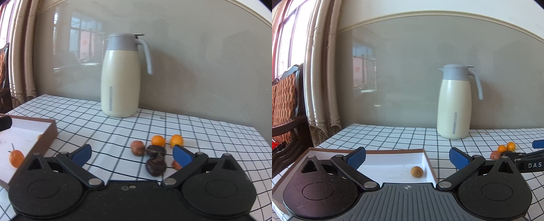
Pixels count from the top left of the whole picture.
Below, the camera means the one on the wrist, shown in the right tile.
Measured across, the small tan fruit at pixel (x=416, y=172) comes to 2.9 cm.
